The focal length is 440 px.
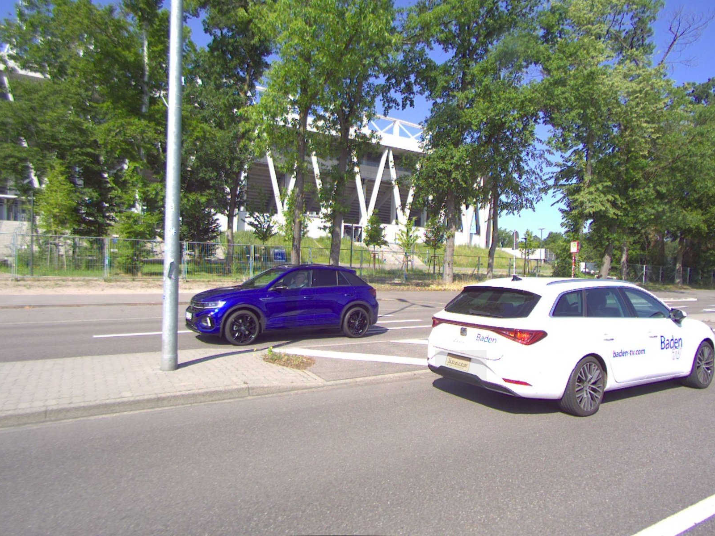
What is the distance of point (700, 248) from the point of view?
55.5 metres

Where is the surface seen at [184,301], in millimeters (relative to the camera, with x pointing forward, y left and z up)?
(15117, 6045, -1128)

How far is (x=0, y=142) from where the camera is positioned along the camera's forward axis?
91.5 feet

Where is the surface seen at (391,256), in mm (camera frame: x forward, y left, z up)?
(69105, -5239, 1722)

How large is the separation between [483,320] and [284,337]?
18.4ft

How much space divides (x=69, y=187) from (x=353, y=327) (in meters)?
28.1

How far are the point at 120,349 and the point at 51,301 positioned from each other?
773cm

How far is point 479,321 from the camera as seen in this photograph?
420 centimetres

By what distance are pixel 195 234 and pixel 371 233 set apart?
15.3 metres

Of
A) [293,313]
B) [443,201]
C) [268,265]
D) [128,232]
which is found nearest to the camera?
[293,313]

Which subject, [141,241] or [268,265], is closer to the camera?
[141,241]

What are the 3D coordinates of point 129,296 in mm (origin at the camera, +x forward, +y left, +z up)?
(14877, 7854, -949)

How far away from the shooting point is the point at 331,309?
30.7 ft

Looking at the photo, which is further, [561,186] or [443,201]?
[561,186]

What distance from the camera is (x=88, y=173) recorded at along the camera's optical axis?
31.5 m

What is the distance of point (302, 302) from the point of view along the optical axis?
898 cm

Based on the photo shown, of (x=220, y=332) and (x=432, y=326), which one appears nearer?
(x=432, y=326)

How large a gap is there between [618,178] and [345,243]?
4074cm

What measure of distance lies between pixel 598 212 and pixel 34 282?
3741 centimetres

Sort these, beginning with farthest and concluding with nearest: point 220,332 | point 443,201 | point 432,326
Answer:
1. point 443,201
2. point 220,332
3. point 432,326

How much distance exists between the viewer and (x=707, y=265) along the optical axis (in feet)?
176

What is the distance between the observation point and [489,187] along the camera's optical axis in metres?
32.1

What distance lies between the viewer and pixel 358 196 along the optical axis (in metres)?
77.8
